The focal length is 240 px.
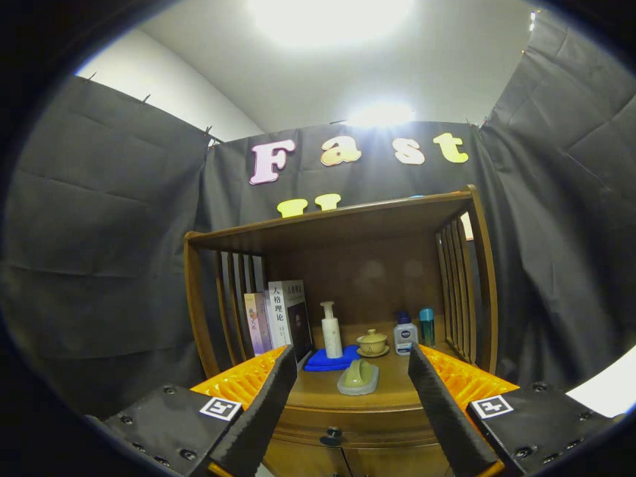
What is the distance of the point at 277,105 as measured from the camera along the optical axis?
287.8 cm

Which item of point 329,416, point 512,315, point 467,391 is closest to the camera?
point 467,391

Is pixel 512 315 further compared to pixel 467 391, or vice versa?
pixel 512 315

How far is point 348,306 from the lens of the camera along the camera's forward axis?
2.227 feet

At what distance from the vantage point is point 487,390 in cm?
6.3

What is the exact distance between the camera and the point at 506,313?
35.10 inches

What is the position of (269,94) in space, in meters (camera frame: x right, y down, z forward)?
(-0.737, -2.197, 2.621)

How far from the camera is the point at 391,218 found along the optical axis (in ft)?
1.407

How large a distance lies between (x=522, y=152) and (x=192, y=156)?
1.992 m

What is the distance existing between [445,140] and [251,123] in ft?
8.954

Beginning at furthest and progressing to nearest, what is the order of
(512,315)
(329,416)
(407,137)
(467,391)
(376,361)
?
(407,137) > (512,315) > (376,361) > (329,416) > (467,391)

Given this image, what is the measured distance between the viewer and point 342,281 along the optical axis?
0.700 metres

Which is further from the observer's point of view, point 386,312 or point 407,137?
point 407,137

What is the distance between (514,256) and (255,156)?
5.393ft

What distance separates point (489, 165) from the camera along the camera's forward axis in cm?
116.4

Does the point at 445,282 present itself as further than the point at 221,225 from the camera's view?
No

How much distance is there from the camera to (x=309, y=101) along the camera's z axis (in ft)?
9.206

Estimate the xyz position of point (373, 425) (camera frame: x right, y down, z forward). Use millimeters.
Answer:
(75, 356, 273)

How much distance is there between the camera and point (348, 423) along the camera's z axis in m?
0.286

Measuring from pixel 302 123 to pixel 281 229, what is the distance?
3487 millimetres

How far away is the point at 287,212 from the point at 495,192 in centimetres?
119.3

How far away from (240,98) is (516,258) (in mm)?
3529

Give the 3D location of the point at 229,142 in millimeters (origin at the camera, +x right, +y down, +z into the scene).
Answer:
(-654, -782, 1523)
